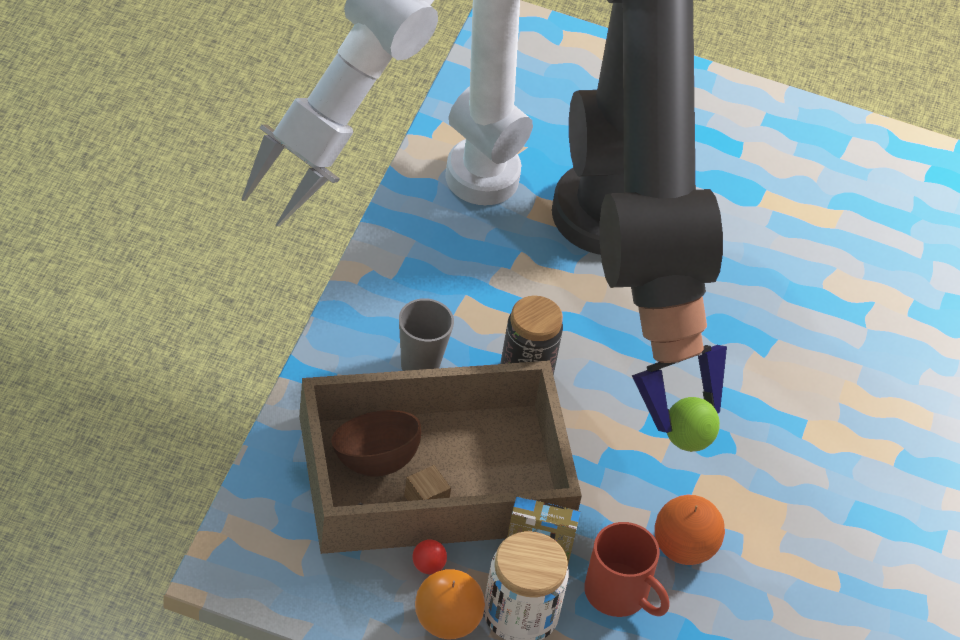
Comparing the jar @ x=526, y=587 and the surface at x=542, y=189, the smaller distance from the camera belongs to the jar @ x=526, y=587.
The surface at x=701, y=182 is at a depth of 3.36 m.
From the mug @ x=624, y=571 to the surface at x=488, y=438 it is 0.24 m.
